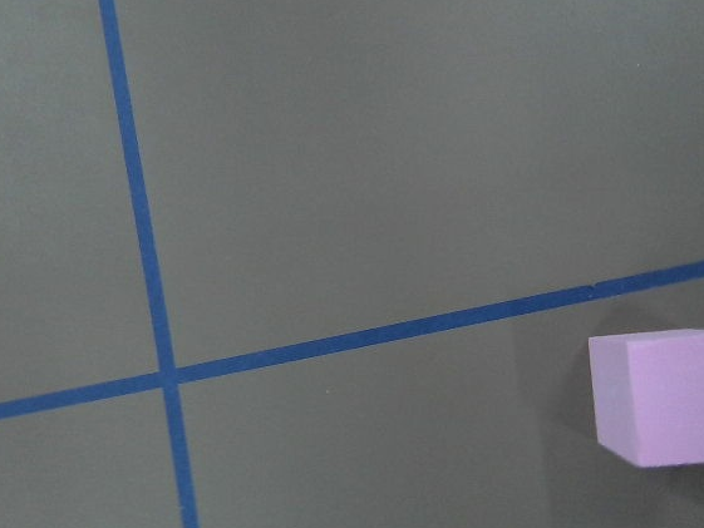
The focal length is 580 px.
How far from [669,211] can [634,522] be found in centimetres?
19.0

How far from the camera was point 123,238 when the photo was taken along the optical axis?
372 millimetres

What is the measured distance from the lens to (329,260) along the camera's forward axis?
0.365 meters

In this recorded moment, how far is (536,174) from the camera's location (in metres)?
0.361

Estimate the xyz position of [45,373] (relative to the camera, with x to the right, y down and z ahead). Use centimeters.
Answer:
(-19.2, 6.8, 37.0)

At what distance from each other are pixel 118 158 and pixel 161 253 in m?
0.068

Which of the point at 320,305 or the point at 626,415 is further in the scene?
the point at 320,305

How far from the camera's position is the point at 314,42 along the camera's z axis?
37.3 cm

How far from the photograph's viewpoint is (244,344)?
1.197 ft

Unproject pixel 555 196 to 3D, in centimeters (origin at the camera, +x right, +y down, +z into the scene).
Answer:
(12.7, -4.2, 36.0)

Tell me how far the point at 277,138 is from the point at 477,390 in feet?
0.659

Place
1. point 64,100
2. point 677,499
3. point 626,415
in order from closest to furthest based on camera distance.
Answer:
point 626,415 < point 677,499 < point 64,100

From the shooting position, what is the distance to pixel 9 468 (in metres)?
0.368

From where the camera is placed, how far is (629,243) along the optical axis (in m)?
0.356

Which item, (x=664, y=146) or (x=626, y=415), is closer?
(x=626, y=415)

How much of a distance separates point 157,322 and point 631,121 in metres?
0.323

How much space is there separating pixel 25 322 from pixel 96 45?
18.4 centimetres

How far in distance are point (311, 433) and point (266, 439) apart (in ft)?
0.092

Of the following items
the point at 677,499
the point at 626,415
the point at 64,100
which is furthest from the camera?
the point at 64,100

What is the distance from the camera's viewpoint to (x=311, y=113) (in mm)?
371

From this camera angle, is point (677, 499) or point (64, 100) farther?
point (64, 100)

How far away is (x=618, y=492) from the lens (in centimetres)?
34.8

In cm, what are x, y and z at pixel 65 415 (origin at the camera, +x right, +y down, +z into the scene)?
(-17.8, 9.5, 36.8)
